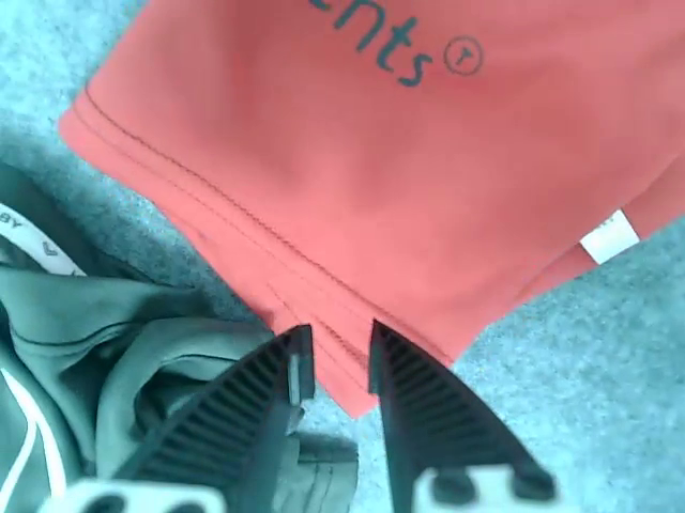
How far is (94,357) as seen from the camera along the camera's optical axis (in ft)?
0.500

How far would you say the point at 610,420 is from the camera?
0.195 meters

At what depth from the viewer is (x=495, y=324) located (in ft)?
0.566

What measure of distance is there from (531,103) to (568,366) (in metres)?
0.100

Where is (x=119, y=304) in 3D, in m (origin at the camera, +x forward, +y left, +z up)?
(0.151, 0.066, -0.016)

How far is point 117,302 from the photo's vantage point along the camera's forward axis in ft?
0.494

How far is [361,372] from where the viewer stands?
0.174 meters

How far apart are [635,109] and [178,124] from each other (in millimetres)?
132

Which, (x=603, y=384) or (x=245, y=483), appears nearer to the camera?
(x=245, y=483)

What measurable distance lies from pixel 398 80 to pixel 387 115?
0.010 m

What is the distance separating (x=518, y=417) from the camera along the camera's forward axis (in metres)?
0.193

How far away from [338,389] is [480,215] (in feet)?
0.265

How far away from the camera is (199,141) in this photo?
0.475 feet

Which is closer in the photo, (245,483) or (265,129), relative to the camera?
(245,483)

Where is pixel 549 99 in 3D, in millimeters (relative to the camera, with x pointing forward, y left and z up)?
(140, -62, 44)

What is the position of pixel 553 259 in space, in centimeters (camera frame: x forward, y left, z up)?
(15.7, -7.1, -0.2)

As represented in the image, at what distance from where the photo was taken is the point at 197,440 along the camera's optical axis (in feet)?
0.295

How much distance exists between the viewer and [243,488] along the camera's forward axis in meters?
0.082

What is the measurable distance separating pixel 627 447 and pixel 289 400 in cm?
16.3

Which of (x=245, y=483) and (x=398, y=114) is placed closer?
(x=245, y=483)

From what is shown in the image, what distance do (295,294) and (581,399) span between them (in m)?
0.121
